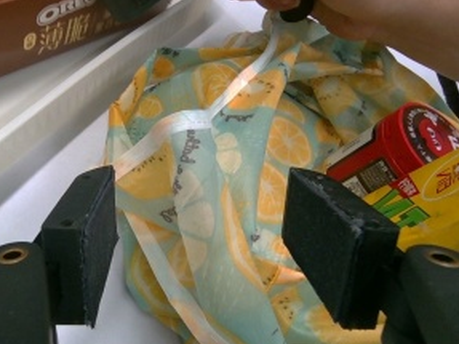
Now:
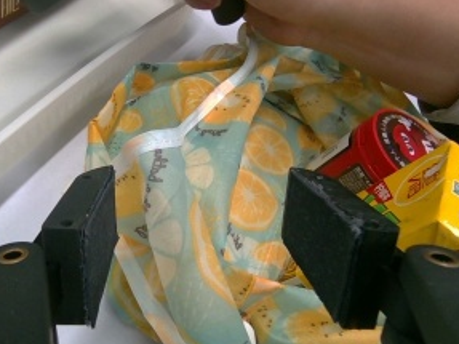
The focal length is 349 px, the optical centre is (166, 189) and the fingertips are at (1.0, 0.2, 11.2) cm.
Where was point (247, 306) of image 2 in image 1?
[270, 296]
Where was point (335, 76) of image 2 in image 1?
[356, 67]
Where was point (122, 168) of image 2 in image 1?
[148, 151]
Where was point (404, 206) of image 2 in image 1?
[433, 201]
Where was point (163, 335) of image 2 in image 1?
[189, 321]
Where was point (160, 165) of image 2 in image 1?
[193, 146]
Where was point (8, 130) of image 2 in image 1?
[29, 112]
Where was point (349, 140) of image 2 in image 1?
[372, 133]
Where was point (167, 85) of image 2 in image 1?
[188, 71]
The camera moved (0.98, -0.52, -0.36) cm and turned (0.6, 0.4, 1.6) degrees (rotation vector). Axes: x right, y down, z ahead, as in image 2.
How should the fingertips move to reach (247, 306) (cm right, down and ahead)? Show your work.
In image 1: (270, 296)
Lens distortion: small
With the camera's turn undone = (270, 296) rotated by (-0.6, -0.4, -1.6) degrees = (271, 297)
Disparity in x = 271 − 247 = 24 px
Pixels from centre = 271 − 166 = 105 px
Depth = (focal length × move right − pixels from centre × move ahead) ÷ disparity = (349 × 0.98 − 105 × (-0.36)) ÷ 24 = (342.02 − (-37.8)) ÷ 24 = 379.82 ÷ 24 = 15.8 cm
Right of the camera = (x − centre x) × depth ÷ focal length = (247 − 166) × 15.8 ÷ 349 = 3.7 cm
Down from the camera = (y − centre y) × depth ÷ focal length = (306 − 189) × 15.8 ÷ 349 = 5.3 cm
From the fingertips = (right, down, depth) − fingertips = (3.7, 5.3, 15.8) − (1.0, 0.2, 11.2) = (2.7, 5.1, 4.6) cm
Is that point where the fingertips would close? no
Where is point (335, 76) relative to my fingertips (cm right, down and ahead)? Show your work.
In image 1: (356, 67)
Lens distortion: small
With the camera's turn undone = (356, 67) rotated by (-0.6, -0.4, -1.6) degrees = (349, 66)
Disparity in x = 349 − 335 = 14 px
Pixels from centre = 349 − 166 = 183 px
Depth = (focal length × move right − pixels from centre × move ahead) ÷ disparity = (349 × 0.98 − 183 × (-0.36)) ÷ 14 = (342.02 − (-65.88)) ÷ 14 = 407.9 ÷ 14 = 29.1 cm
Right of the camera = (x − centre x) × depth ÷ focal length = (335 − 166) × 29.1 ÷ 349 = 14.1 cm
Down from the camera = (y − centre y) × depth ÷ focal length = (76 − 189) × 29.1 ÷ 349 = -9.4 cm
From the fingertips = (right, down, depth) − fingertips = (14.1, -9.4, 29.1) − (1.0, 0.2, 11.2) = (13.1, -9.6, 17.9) cm
Is that point where the fingertips would close? no
